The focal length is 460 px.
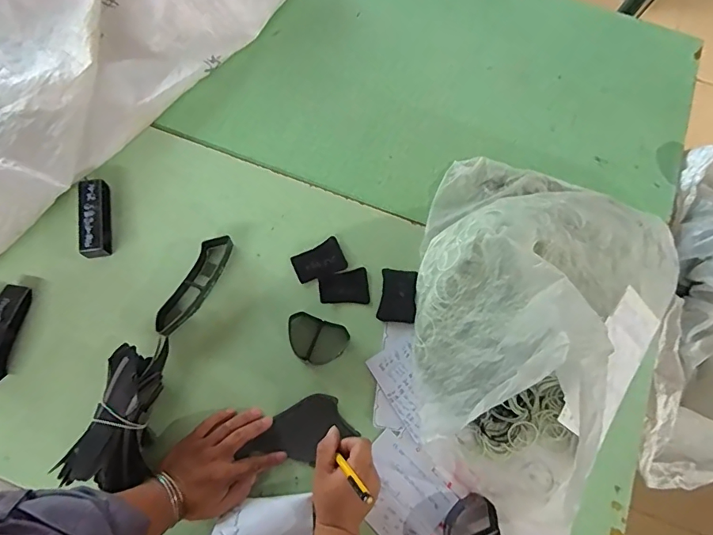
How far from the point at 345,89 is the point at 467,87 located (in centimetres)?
20.7

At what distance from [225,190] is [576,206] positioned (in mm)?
515

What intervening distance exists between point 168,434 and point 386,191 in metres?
0.47

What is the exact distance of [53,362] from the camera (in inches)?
24.40

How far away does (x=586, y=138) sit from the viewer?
77.3 cm

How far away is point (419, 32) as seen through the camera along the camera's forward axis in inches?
32.38

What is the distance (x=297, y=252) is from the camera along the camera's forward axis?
2.230 feet

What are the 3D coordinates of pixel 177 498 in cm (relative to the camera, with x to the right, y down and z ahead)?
(-21.5, 27.7, 54.3)

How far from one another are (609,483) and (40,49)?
104.8cm

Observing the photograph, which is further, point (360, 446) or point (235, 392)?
point (235, 392)

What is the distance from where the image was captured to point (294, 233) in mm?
688

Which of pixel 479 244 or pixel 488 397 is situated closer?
pixel 488 397

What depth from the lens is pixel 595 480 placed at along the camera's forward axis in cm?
61.3

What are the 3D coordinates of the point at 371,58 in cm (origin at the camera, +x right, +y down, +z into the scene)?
(2.5, -36.0, 79.0)

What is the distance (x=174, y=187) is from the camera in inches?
27.44

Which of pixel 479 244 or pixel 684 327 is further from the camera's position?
pixel 684 327

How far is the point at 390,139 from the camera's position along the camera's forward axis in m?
0.75

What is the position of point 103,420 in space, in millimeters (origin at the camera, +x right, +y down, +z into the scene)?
(-305, 184, 541)

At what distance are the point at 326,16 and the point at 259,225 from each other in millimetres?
413

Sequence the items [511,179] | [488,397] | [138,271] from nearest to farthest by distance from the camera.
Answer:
1. [488,397]
2. [138,271]
3. [511,179]

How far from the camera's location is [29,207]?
59.1cm

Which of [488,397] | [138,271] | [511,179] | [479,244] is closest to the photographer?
[488,397]

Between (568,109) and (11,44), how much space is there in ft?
2.98
